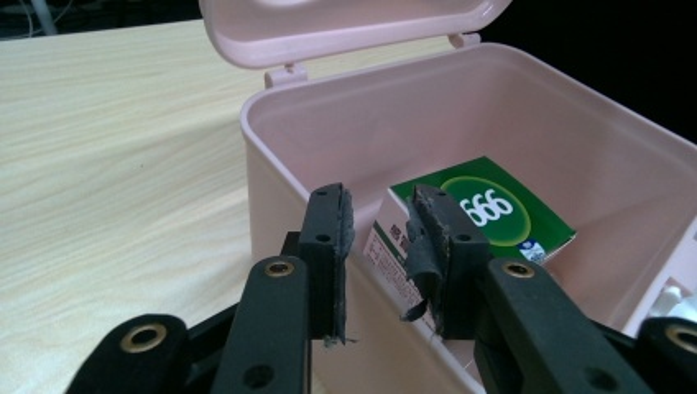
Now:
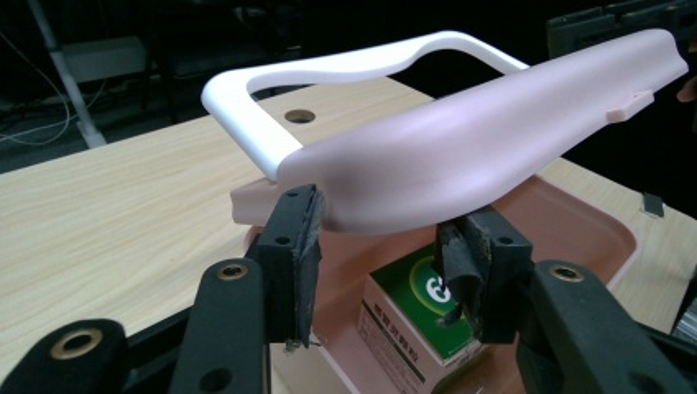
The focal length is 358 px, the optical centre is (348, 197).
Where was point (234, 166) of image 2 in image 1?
[222, 76]
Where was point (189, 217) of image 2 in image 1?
[166, 122]
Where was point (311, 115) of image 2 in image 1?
hidden
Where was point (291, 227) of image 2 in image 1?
on the gripper
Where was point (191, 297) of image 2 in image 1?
[164, 209]
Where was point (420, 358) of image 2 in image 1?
hidden
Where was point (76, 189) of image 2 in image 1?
[25, 77]
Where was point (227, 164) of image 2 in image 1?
[215, 73]
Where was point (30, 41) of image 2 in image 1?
out of view
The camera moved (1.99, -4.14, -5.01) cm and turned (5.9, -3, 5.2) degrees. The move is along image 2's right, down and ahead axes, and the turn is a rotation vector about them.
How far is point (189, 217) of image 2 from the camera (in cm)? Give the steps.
In image 1: (166, 122)
Lens distortion: small
Without the rotation = (166, 122) rotated by (-5.9, 3, -5.2) degrees = (187, 176)
Parallax in y = 176 - 217 = -41 px
Pixels from centre = 176 - 197 = -21 px
Depth = (focal length * move down - pixels from centre * move ahead) / parallax = (358 * (-4.14) - (-21) * (-5.01)) / (-41) = (-1482.12 - 105.21) / (-41) = -1587.33 / (-41) = 38.7 cm
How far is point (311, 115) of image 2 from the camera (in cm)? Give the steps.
In image 1: hidden, so can't triangulate
Depth ~ 58.9 cm
